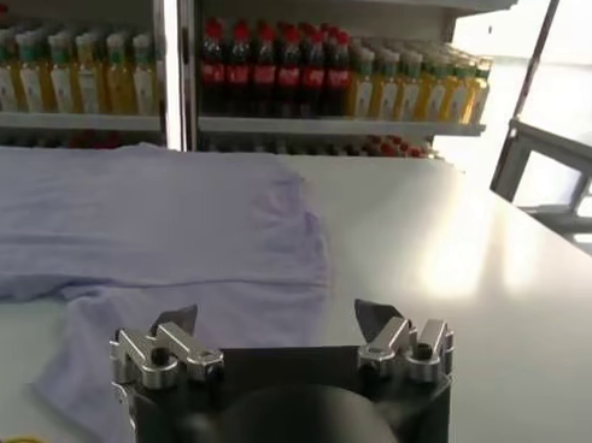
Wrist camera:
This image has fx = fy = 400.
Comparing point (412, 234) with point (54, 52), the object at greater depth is point (54, 52).
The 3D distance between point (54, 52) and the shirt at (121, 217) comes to 32.8 inches.
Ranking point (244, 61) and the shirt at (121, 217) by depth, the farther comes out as point (244, 61).
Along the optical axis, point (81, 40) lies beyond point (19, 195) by 21.6 inches.
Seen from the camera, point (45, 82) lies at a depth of 40.2 inches.
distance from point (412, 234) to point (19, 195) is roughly 18.4 inches
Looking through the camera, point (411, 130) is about 48.3 inches away.
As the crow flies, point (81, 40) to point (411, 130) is 37.5 inches.
